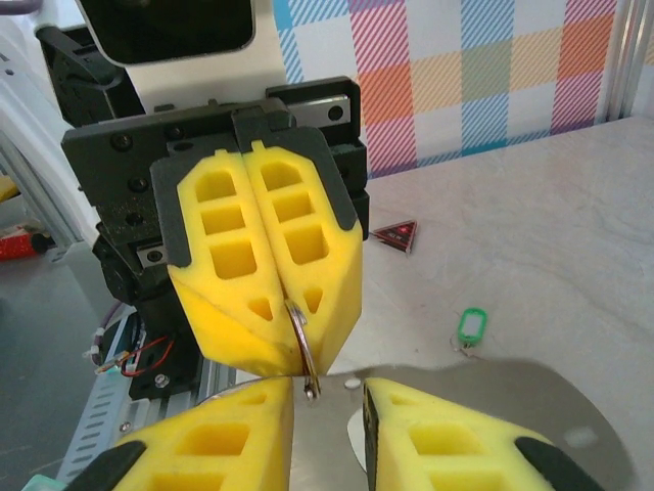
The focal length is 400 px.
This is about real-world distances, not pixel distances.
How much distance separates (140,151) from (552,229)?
0.490 m

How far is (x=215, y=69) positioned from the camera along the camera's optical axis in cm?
13.3

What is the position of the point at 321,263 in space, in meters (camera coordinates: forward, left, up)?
(0.100, 0.000, -0.004)

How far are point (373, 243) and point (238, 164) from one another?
0.428 meters

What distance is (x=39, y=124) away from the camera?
35.4cm

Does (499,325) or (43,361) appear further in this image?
(43,361)

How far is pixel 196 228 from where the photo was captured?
10.2cm

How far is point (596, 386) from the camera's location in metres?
0.314

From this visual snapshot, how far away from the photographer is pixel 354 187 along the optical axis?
0.538 feet

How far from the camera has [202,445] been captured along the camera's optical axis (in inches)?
2.85

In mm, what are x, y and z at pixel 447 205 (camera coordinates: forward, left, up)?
(577, -179, 60)

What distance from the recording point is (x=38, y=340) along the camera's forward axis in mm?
497

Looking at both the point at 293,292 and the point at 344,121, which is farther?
the point at 344,121

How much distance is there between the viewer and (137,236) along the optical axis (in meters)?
0.145

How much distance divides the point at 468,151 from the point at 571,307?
444 mm

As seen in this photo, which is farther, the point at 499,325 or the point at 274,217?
the point at 499,325

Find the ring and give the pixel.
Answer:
(302, 346)

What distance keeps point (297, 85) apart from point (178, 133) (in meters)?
0.049
